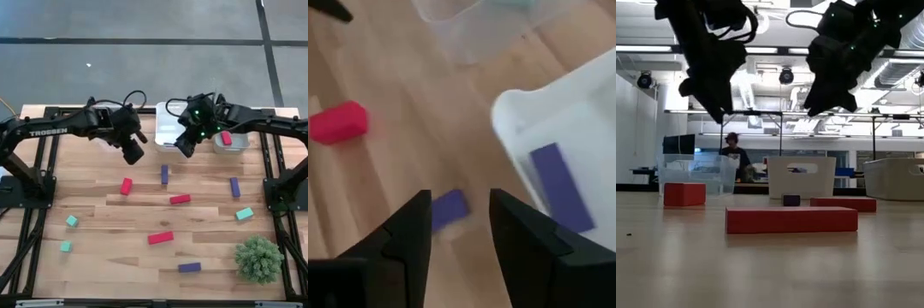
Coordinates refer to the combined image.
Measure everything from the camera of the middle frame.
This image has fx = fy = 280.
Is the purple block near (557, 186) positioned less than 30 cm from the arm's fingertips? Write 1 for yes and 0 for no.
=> 1
